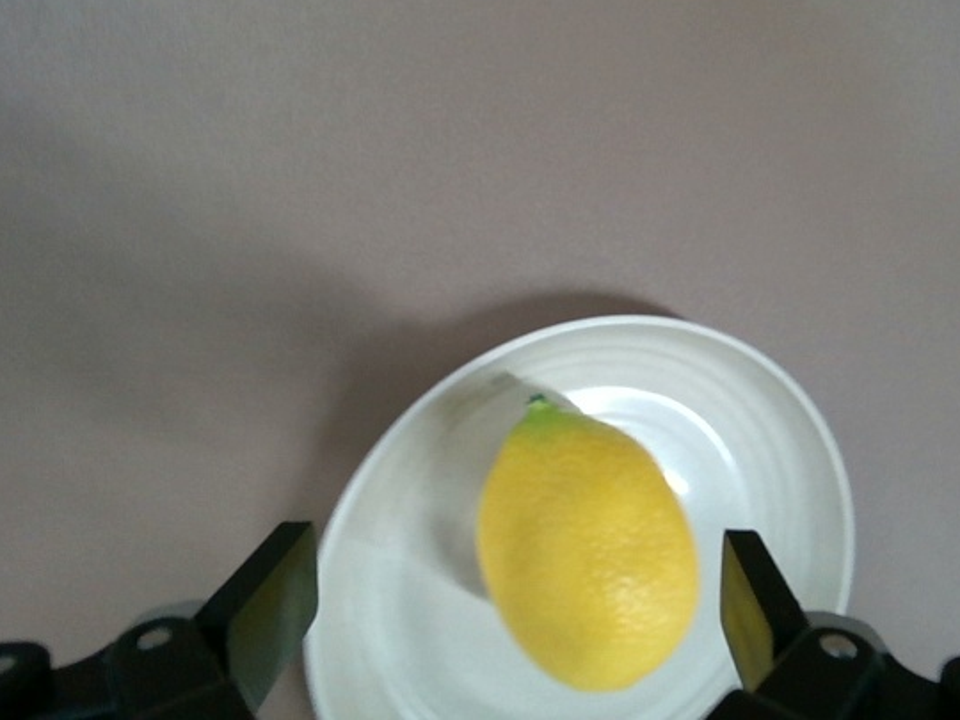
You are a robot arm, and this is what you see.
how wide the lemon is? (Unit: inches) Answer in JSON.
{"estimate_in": 2.6}
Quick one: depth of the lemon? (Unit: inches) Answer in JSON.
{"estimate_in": 7.0}
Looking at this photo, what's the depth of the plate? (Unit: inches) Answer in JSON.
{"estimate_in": 8.9}
